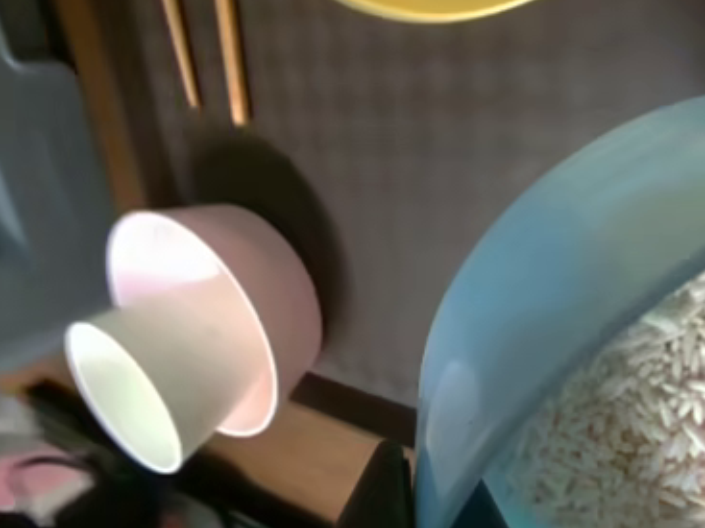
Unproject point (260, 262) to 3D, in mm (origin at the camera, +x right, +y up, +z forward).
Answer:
(-40, 1, 283)

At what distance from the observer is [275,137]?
285mm

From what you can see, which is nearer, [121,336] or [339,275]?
[121,336]

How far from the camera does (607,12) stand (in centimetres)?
17.5

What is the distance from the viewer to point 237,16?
27.0 cm

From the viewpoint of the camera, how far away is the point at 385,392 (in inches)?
12.12

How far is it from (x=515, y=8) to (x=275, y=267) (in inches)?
6.02

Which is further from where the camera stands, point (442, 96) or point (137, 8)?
point (137, 8)

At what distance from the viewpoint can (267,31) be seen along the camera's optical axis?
0.262 metres

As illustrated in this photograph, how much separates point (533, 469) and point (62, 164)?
355 millimetres

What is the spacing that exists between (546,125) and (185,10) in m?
0.179

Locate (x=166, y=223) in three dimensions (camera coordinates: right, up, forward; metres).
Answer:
(-0.083, 0.018, 0.289)

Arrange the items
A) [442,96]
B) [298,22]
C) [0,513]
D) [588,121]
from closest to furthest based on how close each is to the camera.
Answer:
[588,121] → [442,96] → [298,22] → [0,513]

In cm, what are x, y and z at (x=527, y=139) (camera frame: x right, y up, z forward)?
(6.0, 4.2, 20.7)

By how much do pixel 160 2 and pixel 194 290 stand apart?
5.34 inches

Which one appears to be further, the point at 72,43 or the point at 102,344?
the point at 72,43

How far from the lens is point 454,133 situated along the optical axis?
0.736ft

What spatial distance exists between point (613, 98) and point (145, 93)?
0.796 feet

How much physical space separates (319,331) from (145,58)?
163 millimetres

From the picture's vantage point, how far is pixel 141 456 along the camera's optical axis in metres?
0.305

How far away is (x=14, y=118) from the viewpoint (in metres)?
0.356

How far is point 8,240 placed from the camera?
1.205ft

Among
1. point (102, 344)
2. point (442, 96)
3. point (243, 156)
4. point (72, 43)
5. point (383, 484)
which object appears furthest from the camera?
point (72, 43)
